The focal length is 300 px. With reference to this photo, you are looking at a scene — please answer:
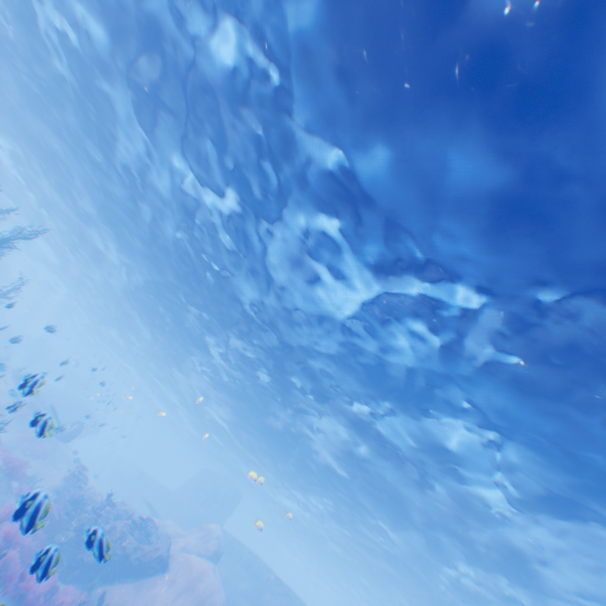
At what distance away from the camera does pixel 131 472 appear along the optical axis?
4391cm

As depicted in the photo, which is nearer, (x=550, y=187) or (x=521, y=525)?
(x=550, y=187)

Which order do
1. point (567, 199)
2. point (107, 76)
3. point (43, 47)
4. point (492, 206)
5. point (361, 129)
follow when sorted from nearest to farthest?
point (567, 199) → point (492, 206) → point (361, 129) → point (107, 76) → point (43, 47)

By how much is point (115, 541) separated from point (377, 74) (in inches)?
866

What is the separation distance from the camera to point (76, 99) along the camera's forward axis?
49.9ft

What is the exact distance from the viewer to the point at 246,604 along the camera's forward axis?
22.5m

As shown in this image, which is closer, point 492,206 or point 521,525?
point 492,206

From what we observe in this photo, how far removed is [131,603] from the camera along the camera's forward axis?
13.5 meters

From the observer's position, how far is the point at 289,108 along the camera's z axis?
9.09 m

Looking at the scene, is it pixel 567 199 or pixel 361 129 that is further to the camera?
pixel 361 129

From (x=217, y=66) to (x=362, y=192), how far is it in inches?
245

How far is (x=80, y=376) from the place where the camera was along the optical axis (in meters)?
49.6

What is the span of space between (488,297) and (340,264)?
485cm

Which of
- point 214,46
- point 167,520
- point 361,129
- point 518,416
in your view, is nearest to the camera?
point 361,129

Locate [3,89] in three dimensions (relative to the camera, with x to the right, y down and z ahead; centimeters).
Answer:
(-1899, -1353, 1920)

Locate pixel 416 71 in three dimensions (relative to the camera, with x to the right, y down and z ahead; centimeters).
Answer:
(257, -527, 689)

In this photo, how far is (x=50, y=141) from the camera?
19.4 meters

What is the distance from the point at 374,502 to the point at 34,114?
33414 millimetres

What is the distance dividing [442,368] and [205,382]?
74.0 feet

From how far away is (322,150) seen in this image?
9203mm

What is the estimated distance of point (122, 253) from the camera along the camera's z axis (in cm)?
2266

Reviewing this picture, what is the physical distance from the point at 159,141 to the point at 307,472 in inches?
1006

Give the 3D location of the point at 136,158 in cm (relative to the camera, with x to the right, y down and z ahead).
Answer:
(-822, -714, 1499)
